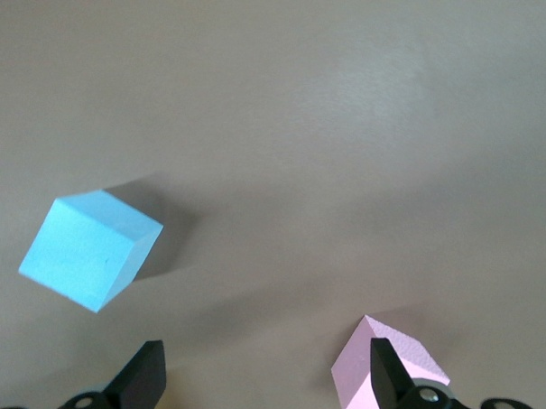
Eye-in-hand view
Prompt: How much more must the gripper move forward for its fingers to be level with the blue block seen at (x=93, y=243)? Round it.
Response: 0.08 m

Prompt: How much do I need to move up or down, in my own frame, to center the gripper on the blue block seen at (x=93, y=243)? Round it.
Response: 0.03 m up

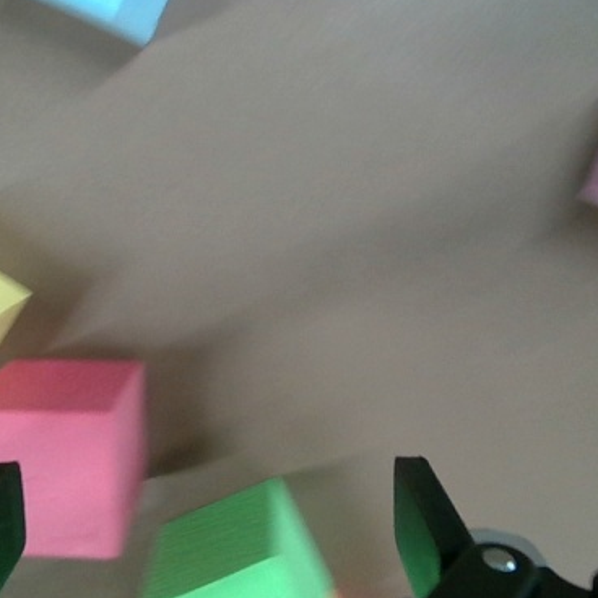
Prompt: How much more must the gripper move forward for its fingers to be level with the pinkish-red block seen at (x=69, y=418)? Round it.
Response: 0.06 m

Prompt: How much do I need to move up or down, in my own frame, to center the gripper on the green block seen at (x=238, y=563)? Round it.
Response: 0.07 m down

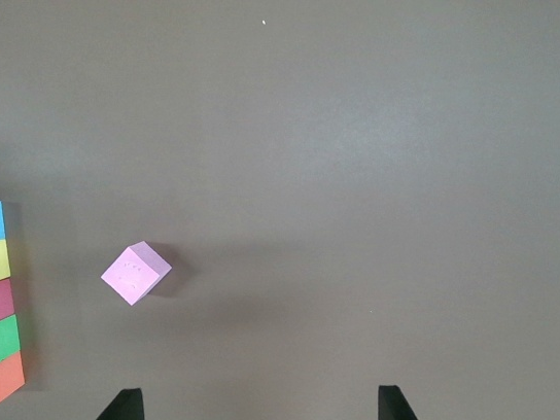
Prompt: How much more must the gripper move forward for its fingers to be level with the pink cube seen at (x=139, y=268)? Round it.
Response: 0.40 m

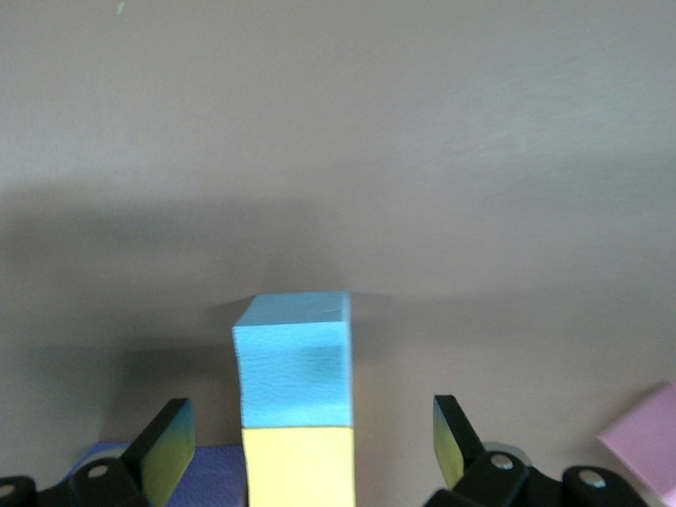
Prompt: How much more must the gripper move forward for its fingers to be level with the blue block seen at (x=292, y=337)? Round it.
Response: 0.05 m

